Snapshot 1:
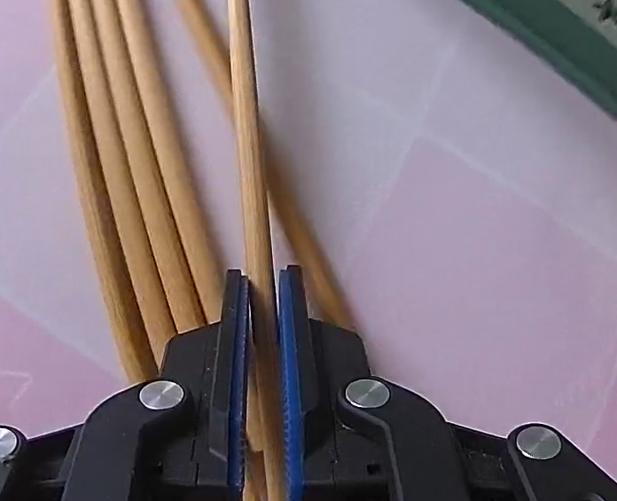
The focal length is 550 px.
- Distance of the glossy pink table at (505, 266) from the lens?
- Around 14.3 centimeters.
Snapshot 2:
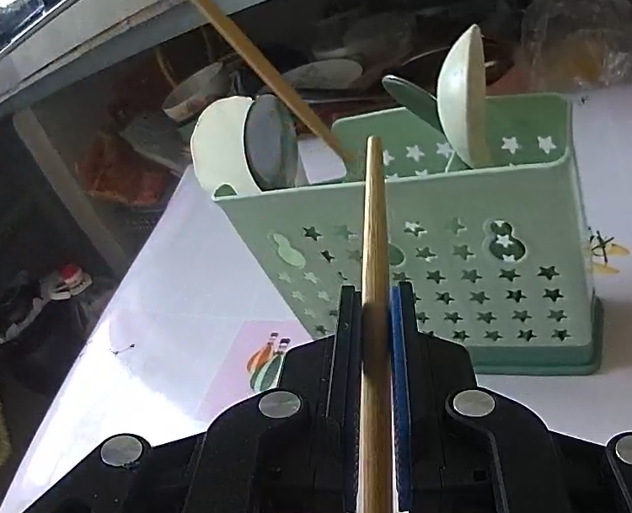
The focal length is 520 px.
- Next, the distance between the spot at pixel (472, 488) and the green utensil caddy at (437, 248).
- I get 17.0 centimeters.
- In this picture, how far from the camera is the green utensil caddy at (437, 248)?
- That's 23.2 centimeters.
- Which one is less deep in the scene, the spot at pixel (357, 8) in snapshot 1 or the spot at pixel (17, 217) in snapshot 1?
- Looks like the spot at pixel (17, 217) in snapshot 1.
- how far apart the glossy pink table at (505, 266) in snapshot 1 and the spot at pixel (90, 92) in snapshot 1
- Looks like 11.8 centimeters.
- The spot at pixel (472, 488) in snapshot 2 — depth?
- The spot at pixel (472, 488) in snapshot 2 sits about 7.1 centimeters away.
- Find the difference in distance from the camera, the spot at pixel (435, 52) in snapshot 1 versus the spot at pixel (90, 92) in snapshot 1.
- It's 2.5 centimeters farther away.
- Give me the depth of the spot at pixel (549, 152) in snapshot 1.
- Roughly 15.2 centimeters.
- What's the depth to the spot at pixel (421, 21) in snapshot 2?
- Roughly 77.8 centimeters from the viewpoint.
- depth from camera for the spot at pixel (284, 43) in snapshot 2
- I'd say 111.2 centimeters.
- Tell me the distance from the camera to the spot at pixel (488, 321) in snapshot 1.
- It's 13.9 centimeters away.
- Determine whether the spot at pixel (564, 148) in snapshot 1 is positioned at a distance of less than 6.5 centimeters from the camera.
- No
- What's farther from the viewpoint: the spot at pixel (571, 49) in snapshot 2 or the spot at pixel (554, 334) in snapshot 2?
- It would be the spot at pixel (571, 49) in snapshot 2.
